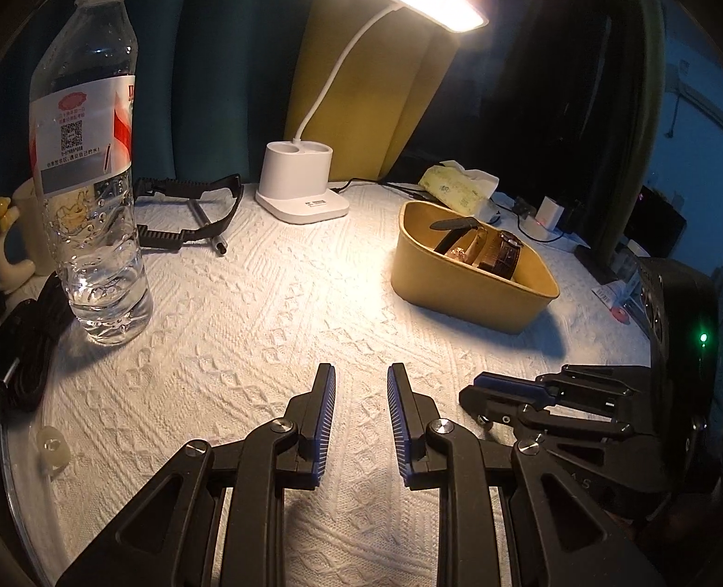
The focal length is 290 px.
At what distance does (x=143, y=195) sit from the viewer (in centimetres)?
25.2

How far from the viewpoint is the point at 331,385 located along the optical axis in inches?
4.19

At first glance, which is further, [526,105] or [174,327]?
[526,105]

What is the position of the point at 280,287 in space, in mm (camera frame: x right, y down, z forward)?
(-64, -4, 220)

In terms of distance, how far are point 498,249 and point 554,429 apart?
18.3 centimetres

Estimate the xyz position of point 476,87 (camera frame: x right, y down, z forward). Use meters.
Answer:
(0.373, -0.667, 0.694)

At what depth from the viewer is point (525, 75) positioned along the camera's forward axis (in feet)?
2.246

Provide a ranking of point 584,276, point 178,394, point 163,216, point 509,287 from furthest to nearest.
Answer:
1. point 584,276
2. point 163,216
3. point 509,287
4. point 178,394

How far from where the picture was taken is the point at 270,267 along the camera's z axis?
0.237 metres

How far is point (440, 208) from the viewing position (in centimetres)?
29.7

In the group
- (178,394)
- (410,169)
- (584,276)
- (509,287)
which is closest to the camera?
(178,394)

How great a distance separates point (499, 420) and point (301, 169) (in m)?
0.316

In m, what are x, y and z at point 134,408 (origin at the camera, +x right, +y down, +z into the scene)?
(-0.125, 0.063, 0.111)

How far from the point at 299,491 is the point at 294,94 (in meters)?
0.431

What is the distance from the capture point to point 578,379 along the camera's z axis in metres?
0.146

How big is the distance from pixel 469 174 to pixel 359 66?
253 millimetres

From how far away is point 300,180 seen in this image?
0.319 m

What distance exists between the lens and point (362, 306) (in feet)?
0.751

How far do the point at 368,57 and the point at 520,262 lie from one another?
335 mm

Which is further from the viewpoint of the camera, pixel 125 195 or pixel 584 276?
pixel 584 276

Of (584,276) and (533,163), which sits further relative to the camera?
(533,163)

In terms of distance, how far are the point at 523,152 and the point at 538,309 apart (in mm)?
904

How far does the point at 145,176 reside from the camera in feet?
0.884
